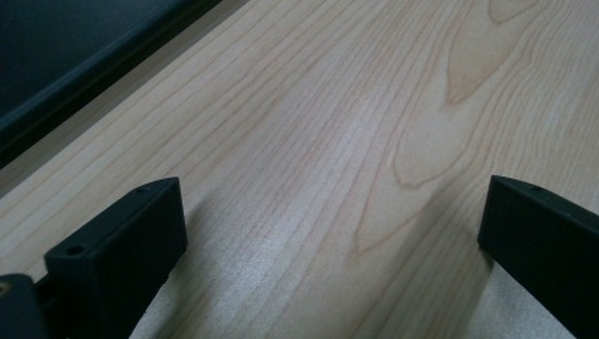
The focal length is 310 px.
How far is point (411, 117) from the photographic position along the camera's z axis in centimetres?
15.0

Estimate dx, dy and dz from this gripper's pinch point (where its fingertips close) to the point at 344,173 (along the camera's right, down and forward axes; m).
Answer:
(0.010, -0.006, 0.025)

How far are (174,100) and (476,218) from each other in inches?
5.97

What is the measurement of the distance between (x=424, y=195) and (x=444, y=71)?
0.075 metres

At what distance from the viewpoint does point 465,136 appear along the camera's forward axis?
147mm

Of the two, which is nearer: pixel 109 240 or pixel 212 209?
pixel 109 240

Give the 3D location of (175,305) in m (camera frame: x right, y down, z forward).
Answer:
(-0.039, 0.042, 0.095)

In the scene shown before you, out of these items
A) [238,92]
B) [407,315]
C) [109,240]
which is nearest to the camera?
[109,240]

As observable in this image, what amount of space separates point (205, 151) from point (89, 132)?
0.190 feet

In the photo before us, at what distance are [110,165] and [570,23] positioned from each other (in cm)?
26.6

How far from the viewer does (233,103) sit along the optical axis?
154 mm

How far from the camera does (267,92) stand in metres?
0.158

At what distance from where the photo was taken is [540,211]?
79mm

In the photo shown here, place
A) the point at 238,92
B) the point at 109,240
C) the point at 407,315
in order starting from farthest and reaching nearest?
1. the point at 238,92
2. the point at 407,315
3. the point at 109,240

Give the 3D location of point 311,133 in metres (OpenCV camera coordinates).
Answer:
(0.006, -0.017, 0.146)

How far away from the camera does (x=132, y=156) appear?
141 millimetres

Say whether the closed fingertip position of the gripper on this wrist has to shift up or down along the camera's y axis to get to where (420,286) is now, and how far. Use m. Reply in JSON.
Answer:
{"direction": "down", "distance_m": 0.038}

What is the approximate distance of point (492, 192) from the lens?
0.311ft

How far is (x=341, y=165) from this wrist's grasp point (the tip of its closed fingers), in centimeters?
3.0

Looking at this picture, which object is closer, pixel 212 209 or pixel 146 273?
pixel 146 273

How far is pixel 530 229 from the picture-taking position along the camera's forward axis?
8.2 centimetres

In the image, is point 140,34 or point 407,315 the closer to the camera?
point 407,315

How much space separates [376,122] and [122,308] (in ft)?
0.407

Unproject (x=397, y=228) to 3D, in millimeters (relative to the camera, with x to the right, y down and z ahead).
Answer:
(41, 24, 127)

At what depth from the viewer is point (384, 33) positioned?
17.6 cm

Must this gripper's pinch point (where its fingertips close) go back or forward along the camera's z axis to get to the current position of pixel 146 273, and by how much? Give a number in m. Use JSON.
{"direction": "back", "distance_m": 0.040}

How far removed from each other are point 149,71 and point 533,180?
0.197 metres
